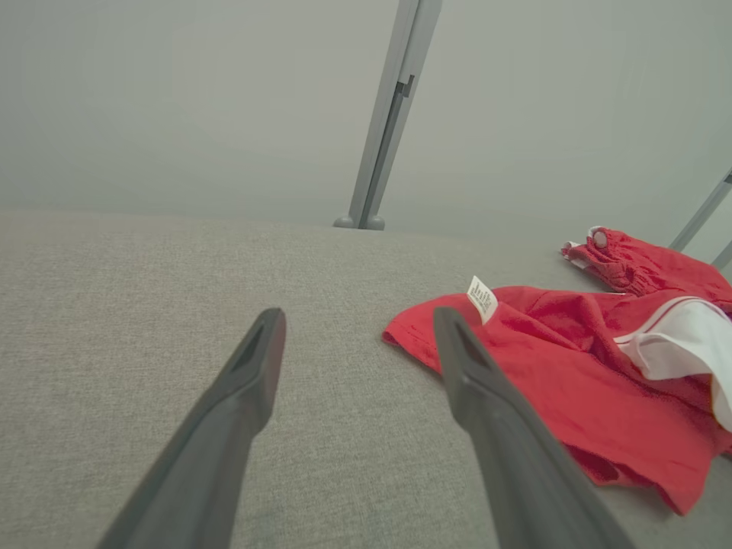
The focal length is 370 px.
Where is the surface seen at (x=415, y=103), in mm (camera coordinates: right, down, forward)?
(88, -299, 665)

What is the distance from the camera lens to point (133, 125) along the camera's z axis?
54.2 cm

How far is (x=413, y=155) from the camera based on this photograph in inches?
28.46

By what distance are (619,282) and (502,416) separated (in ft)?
1.451

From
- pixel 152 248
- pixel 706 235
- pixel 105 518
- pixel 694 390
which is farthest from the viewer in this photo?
pixel 706 235

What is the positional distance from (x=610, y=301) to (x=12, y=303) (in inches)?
17.51

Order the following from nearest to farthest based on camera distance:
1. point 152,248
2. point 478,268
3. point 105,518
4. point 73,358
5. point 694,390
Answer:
point 105,518, point 73,358, point 694,390, point 152,248, point 478,268

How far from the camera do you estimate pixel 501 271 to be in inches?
16.62

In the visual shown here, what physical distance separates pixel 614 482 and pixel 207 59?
0.643 metres

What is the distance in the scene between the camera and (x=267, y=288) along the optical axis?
0.289 m

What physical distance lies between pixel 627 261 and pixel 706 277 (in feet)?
0.343

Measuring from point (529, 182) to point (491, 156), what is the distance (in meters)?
0.132

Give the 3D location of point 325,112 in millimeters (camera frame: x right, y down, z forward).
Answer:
(-66, -263, 619)

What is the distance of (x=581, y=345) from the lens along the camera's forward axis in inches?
10.70

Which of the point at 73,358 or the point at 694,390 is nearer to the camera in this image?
the point at 73,358

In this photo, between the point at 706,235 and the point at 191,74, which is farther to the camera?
the point at 706,235

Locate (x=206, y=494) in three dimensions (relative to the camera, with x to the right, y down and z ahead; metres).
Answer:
(-0.026, 0.036, 0.059)

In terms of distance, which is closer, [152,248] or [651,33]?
[152,248]

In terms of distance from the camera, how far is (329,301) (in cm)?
29.3

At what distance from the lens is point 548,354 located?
0.831 feet

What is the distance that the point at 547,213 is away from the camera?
90.9 cm

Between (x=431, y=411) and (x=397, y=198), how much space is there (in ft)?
1.944

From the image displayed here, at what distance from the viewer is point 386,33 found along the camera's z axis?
0.579 m
